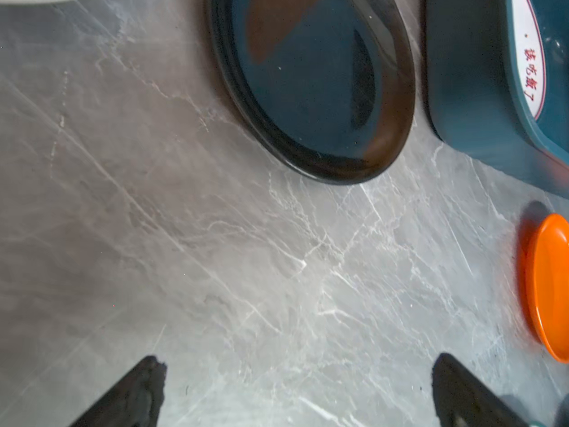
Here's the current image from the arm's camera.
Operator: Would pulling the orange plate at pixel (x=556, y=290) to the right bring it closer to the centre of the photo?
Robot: no
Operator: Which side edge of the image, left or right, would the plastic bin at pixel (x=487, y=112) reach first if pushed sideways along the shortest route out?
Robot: right
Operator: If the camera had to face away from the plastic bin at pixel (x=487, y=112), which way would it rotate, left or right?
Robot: left
